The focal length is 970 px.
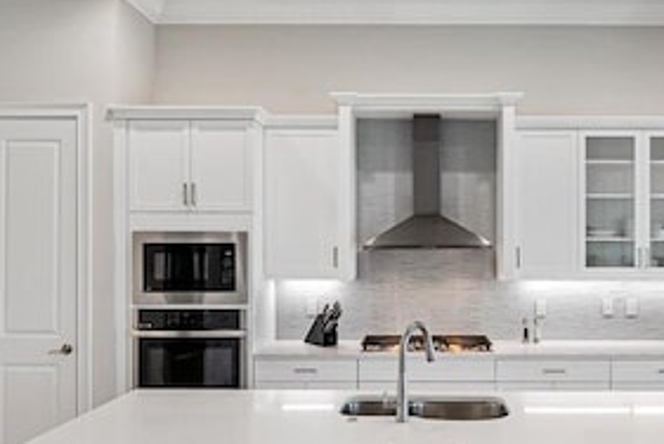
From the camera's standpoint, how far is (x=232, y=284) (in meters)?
5.51

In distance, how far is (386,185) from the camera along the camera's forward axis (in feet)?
20.6

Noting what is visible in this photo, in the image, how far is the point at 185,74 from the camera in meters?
6.28

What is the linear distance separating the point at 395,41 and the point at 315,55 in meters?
0.52

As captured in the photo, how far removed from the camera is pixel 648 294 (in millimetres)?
6300

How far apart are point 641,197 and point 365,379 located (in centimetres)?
202

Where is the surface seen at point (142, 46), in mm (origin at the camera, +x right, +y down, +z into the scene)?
(-1185, -1098, 6048)

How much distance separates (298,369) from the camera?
219 inches

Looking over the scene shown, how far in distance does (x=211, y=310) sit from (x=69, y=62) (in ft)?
5.35

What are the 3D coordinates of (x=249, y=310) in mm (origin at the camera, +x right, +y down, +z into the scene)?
(-472, 504, 5479)

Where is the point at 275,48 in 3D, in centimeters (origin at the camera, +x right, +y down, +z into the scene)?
(-37, -112, 630)

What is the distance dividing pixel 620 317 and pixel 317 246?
202cm

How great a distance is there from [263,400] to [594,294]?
318cm

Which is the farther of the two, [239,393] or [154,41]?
[154,41]

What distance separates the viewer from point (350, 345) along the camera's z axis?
19.8 ft

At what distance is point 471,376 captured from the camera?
18.5 feet

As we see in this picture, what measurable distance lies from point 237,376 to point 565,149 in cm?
240

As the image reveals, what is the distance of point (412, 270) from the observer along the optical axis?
6276 millimetres

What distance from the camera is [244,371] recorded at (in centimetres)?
547

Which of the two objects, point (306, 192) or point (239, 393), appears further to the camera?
point (306, 192)
